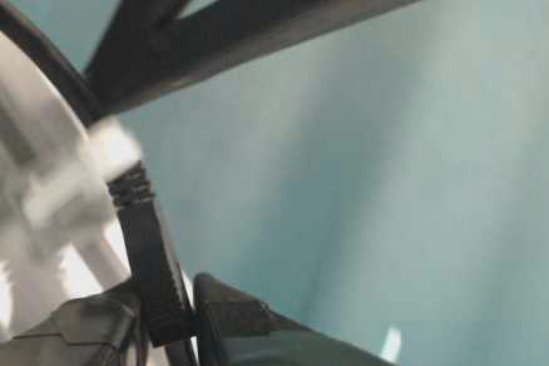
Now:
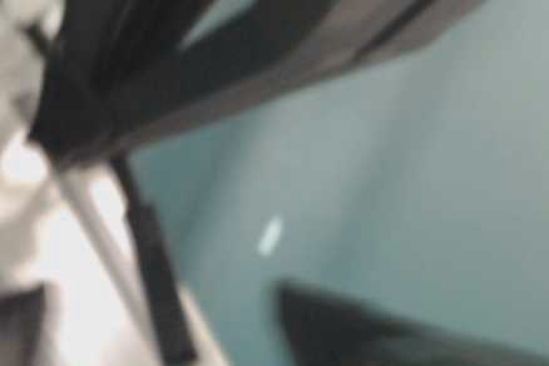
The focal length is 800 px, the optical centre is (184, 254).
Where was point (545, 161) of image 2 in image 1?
out of view
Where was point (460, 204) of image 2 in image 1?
out of view
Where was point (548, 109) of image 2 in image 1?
out of view
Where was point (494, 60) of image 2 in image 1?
out of view
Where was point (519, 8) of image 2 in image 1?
out of view
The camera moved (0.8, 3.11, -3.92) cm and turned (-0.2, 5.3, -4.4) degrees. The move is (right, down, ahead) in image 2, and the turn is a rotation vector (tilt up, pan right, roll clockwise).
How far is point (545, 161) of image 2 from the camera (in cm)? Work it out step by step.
Match in image 1: out of view, so can't triangulate
Estimated depth ≈ 33.7 cm
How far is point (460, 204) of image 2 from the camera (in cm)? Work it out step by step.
Match in image 1: out of view, so can't triangulate
Estimated depth ≈ 31.3 cm
